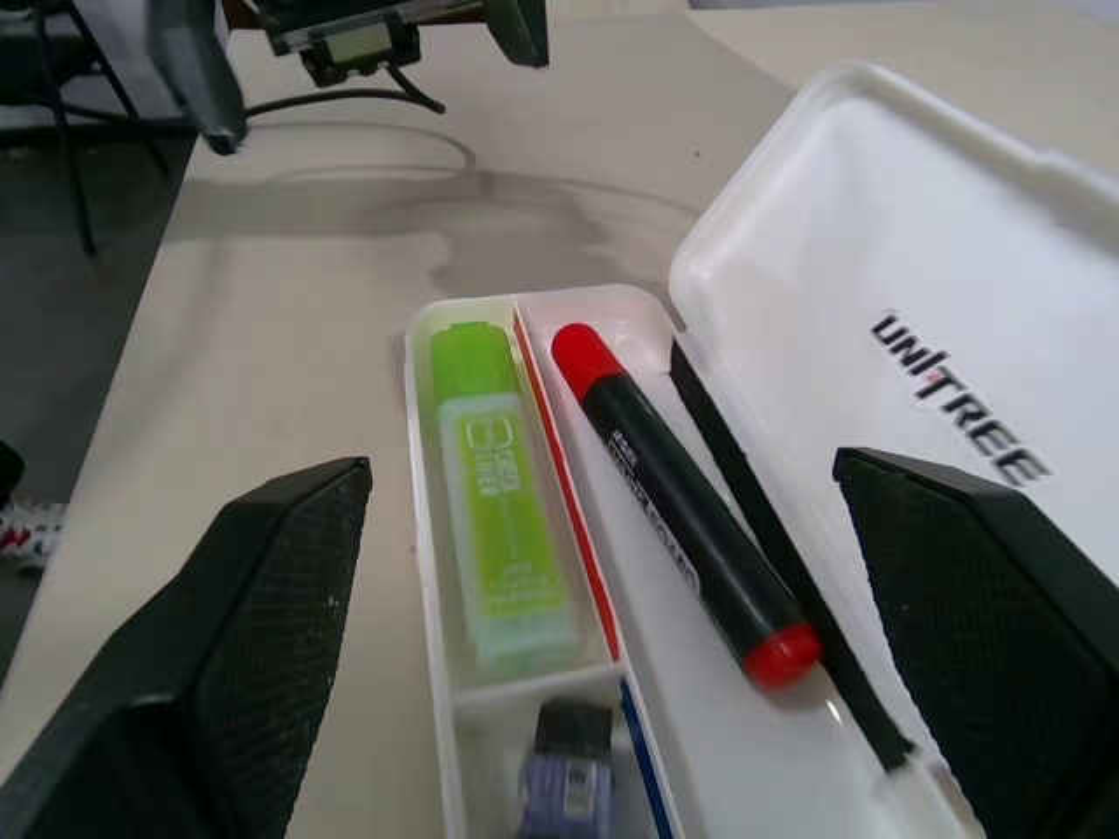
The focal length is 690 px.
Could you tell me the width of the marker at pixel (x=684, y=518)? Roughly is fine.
2cm
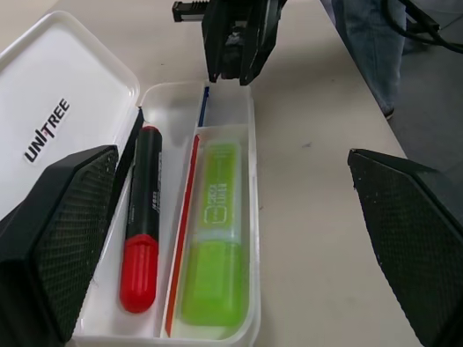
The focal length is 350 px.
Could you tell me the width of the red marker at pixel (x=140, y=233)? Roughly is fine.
2cm
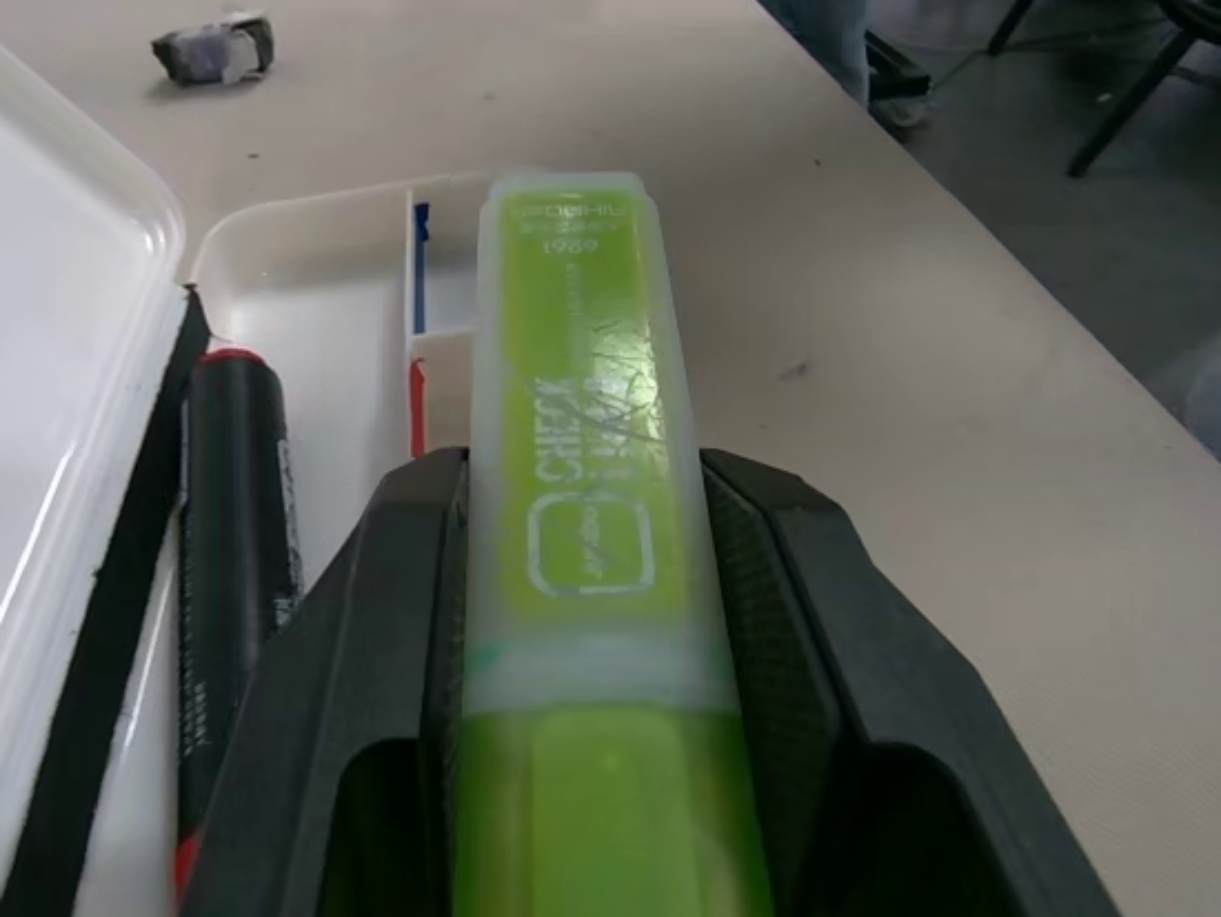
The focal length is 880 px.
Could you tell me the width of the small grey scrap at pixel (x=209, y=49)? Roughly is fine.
2cm
